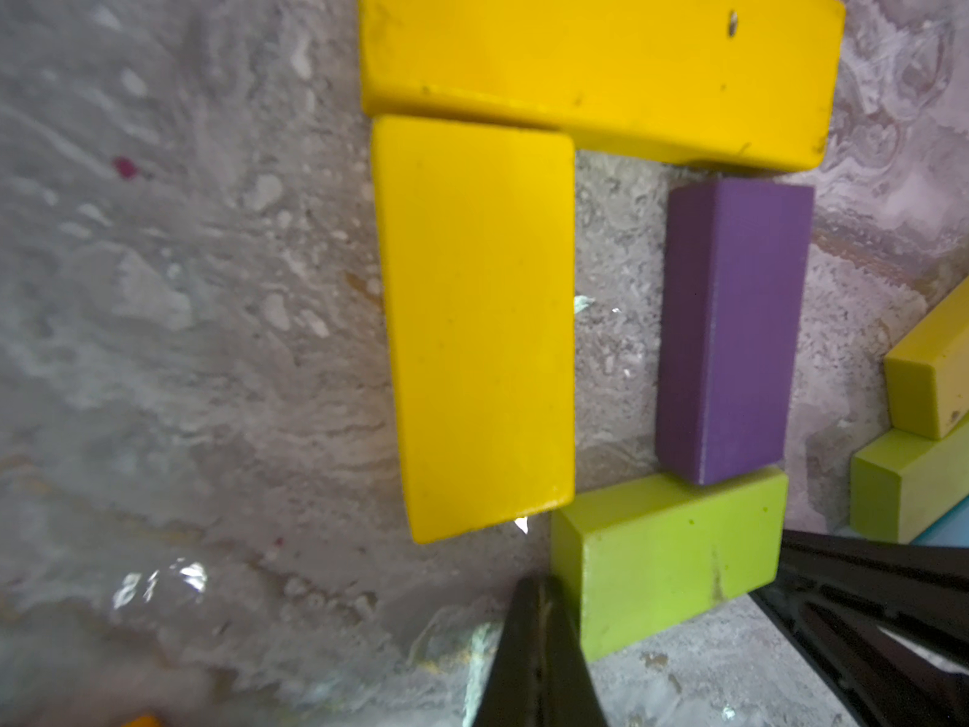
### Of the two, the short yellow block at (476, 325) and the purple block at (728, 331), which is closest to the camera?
the short yellow block

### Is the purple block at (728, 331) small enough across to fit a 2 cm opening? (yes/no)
no

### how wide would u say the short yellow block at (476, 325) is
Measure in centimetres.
3.0 cm

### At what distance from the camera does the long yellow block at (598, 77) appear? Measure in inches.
2.5 in

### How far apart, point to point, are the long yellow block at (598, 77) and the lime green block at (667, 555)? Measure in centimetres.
8.8 cm

